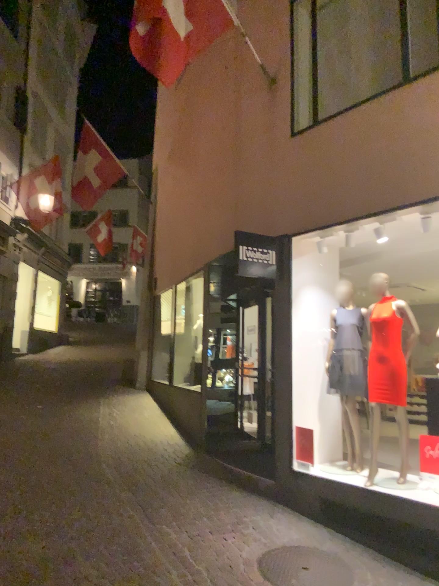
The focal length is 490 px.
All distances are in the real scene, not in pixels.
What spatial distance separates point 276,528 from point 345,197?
3053 mm

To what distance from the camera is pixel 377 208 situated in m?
4.36

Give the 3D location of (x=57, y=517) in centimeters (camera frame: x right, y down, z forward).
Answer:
(-133, 189, 399)

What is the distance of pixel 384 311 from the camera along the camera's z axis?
14.6 ft

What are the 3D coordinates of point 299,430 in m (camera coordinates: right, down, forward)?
(0.81, 1.43, 4.86)

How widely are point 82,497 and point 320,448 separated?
2.34 meters

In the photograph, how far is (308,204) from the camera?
4.99m

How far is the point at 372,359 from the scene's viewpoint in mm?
4426

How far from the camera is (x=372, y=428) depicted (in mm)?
4375

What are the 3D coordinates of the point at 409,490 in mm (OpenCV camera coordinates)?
(1546, 1646, 3938)

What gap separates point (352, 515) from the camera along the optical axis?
4188mm

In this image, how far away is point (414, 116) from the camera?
411cm

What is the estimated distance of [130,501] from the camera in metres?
4.49

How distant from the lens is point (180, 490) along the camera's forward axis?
4.87 m

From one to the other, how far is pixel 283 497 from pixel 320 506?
1.57 feet

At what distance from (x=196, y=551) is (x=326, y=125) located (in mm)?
4020
